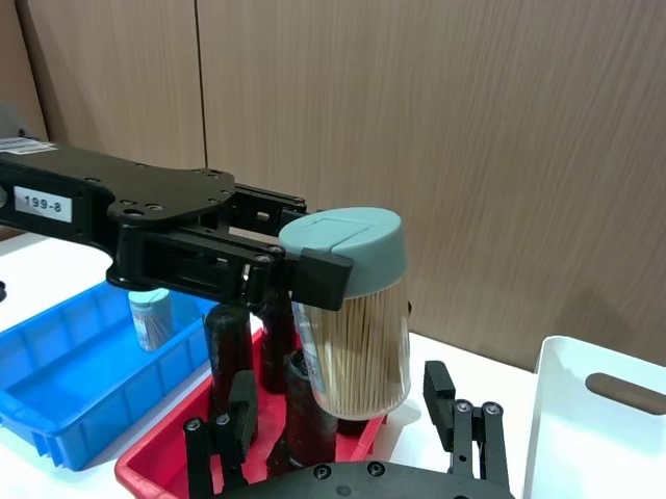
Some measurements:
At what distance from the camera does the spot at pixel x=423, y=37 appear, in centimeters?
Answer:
47.2 centimeters
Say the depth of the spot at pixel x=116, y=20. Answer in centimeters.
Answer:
65.8 centimeters
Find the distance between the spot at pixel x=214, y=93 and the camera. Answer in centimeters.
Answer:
63.1 centimeters
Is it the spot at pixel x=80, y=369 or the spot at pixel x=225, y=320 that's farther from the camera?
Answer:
the spot at pixel x=80, y=369
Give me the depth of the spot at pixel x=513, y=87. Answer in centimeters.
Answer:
45.1 centimeters
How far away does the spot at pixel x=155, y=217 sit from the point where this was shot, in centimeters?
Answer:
12.6 centimeters
